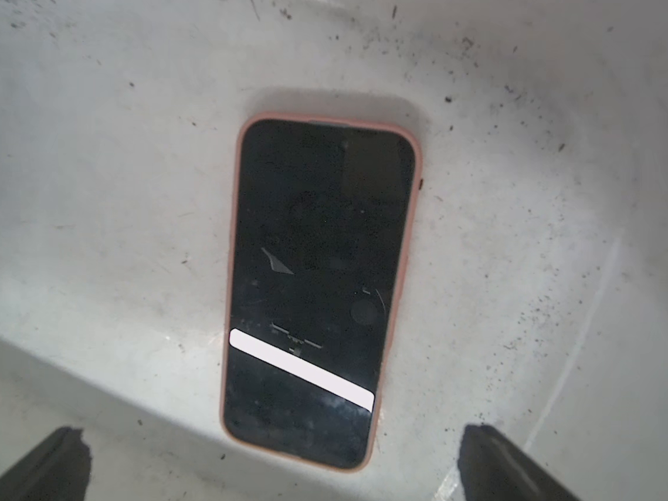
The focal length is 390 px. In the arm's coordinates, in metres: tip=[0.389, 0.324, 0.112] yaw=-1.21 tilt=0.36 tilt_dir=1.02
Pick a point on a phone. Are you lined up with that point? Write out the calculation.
Phone: at (321, 290)
Where the gripper would land: (322, 286)
Error right in the image: about -0.001 m
Error up in the image: about -0.002 m
Image right, in the arm's axes = (cos(yaw), sin(yaw)) = (cos(-1.21), sin(-1.21)) = (0.353, -0.936)
Image up, in the arm's axes = (-sin(yaw), cos(yaw)) = (0.936, 0.353)
Move = error right * image right + error up * image up = -0.001 * (0.353, -0.936) + (-0.002) * (0.936, 0.353) = (-0.002, 0.000) m
Goal = tip + move = (0.389, 0.324) + (-0.002, 0.000) = (0.387, 0.324) m
Distance to move = sqrt((-0.002)^2 + 0.000^2) = 0.002 m
Lined up (within 0.02 m)? 0.002 < 0.02, so yes
